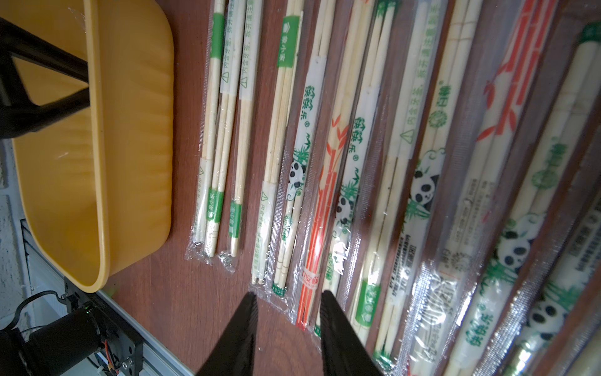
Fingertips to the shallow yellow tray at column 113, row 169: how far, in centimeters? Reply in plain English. That's about 14.8 cm.
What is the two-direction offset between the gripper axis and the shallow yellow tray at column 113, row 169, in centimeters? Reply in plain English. Move 12.5 cm left and 3.3 cm up.
